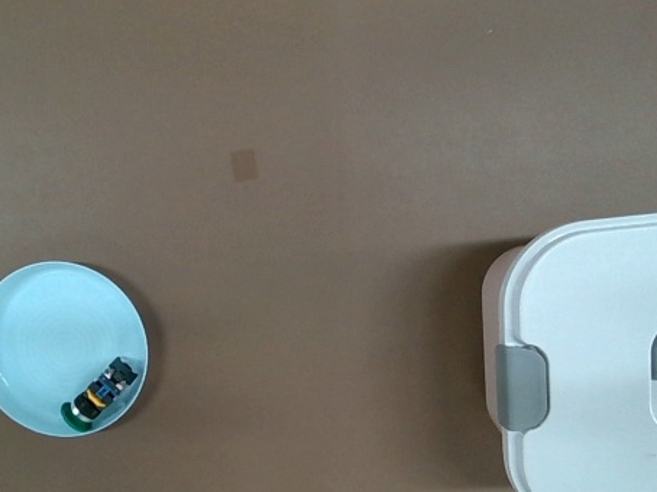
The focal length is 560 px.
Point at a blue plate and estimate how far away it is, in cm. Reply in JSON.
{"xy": [54, 321], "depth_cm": 59.0}
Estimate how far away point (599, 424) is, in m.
0.418
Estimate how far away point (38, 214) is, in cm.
57.9
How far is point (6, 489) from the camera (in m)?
0.619
